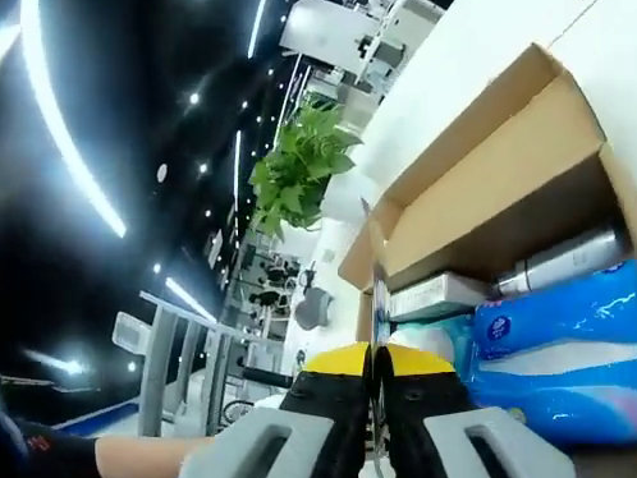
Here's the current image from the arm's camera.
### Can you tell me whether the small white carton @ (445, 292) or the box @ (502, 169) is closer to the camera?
The box, I think.

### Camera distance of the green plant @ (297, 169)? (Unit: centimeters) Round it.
I'd estimate 63 cm.

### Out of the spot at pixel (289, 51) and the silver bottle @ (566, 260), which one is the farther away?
Probably the spot at pixel (289, 51).

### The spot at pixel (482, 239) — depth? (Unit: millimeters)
Around 159 mm.

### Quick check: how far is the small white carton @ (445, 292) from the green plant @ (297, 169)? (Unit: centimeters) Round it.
About 50 cm, straight-line.

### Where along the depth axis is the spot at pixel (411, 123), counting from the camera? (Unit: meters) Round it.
It's 0.58 m away.

